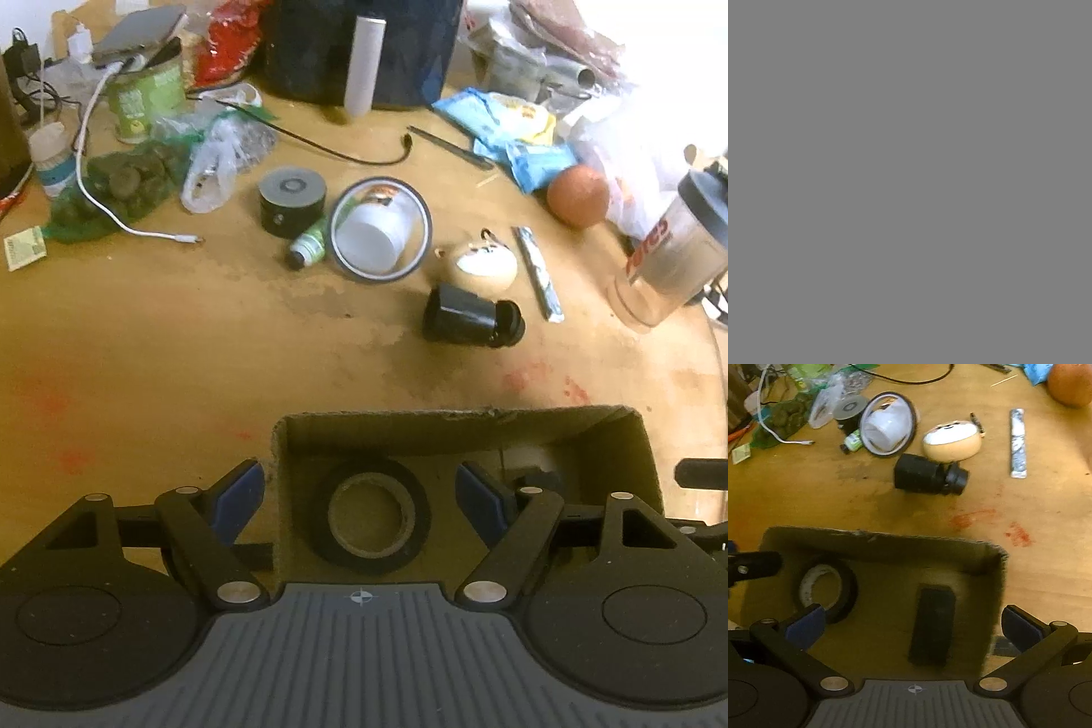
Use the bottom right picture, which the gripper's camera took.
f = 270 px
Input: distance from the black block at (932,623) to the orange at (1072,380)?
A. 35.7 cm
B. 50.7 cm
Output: A
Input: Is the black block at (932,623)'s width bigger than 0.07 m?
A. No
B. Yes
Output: A
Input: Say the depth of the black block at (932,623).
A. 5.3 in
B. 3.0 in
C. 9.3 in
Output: C
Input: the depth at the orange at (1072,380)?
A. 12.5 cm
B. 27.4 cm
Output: B
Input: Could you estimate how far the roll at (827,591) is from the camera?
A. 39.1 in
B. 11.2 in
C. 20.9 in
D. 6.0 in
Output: B
